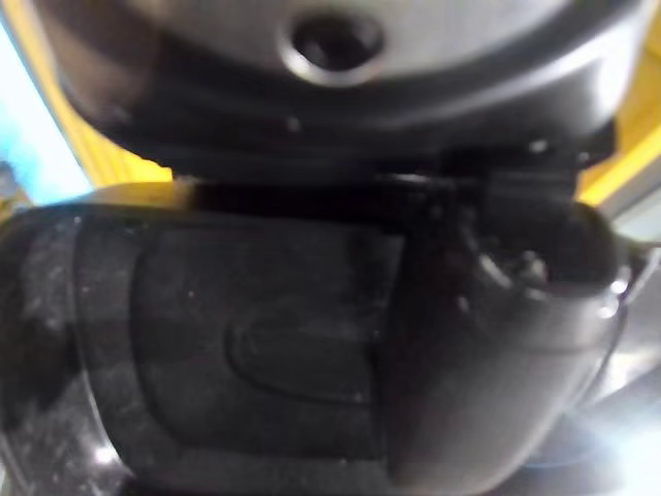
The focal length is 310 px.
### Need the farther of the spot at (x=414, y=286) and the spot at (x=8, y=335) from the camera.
the spot at (x=8, y=335)

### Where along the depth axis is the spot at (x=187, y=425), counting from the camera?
roughly 116 millimeters

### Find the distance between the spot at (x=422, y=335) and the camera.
roughly 61 millimeters

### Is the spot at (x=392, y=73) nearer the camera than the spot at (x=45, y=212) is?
yes

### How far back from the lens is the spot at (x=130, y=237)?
roughly 100 millimeters

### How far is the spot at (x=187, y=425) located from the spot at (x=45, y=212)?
roughly 100 millimeters

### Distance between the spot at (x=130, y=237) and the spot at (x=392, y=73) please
roughly 98 millimeters

